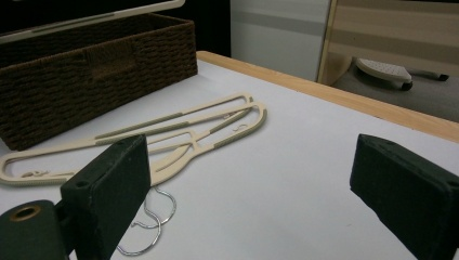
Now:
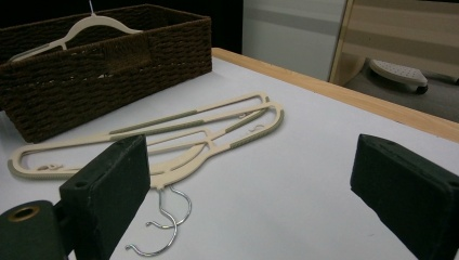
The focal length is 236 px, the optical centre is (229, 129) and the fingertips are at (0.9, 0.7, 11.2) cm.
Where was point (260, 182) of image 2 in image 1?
[243, 180]
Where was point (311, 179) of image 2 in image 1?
[293, 175]
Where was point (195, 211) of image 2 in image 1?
[180, 210]
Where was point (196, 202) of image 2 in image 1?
[181, 201]
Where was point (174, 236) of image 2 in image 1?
[158, 235]
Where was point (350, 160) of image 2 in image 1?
[340, 158]
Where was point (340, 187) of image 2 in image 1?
[329, 184]
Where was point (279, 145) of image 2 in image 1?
[262, 143]
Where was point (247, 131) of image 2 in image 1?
[231, 131]
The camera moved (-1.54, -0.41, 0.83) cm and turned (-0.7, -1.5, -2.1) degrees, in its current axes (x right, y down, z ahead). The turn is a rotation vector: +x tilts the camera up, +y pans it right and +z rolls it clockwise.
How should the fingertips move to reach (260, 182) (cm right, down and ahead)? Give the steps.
In image 1: (243, 180)
Lens distortion: small
Without the rotation = (243, 180) rotated by (0.7, 1.5, 2.1) degrees = (247, 178)
Shift in x = 247 - 260 = -13 px
Pixels from centre = 247 - 229 = 18 px
Depth = (focal length * move right - pixels from centre * move ahead) / shift = (236 * (-1.54) - 18 * 0.83) / (-13) = (-363.44 - 14.94) / (-13) = -378.38 / (-13) = 29.1 cm
Right of the camera = (x - centre x) * depth / focal length = (260 - 229) * 29.1 / 236 = 3.8 cm
Down from the camera = (y - centre y) * depth / focal length = (182 - 129) * 29.1 / 236 = 6.5 cm
Offset = (right, down, depth) - fingertips = (3.8, 6.5, 29.1) - (0.9, 0.7, 11.2) = (2.9, 5.8, 17.9) cm
Is that point where the fingertips would close? no
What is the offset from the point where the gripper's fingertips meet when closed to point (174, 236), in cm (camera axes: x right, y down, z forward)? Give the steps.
In image 1: (158, 235)
Lens distortion: small
Without the rotation = (158, 235) rotated by (0.7, 1.5, 2.1) degrees = (161, 228)
Shift in x = 161 - 174 = -13 px
Pixels from centre = 161 - 229 = -68 px
Depth = (focal length * move right - pixels from centre * move ahead) / shift = (236 * (-1.54) - (-68) * 0.83) / (-13) = (-363.44 - (-56.44)) / (-13) = -307 / (-13) = 23.6 cm
Right of the camera = (x - centre x) * depth / focal length = (174 - 229) * 23.6 / 236 = -5.5 cm
Down from the camera = (y - centre y) * depth / focal length = (236 - 129) * 23.6 / 236 = 10.7 cm
Offset = (right, down, depth) - fingertips = (-5.5, 10.7, 23.6) - (0.9, 0.7, 11.2) = (-6.4, 10.0, 12.4) cm
Is that point where the fingertips would close? no
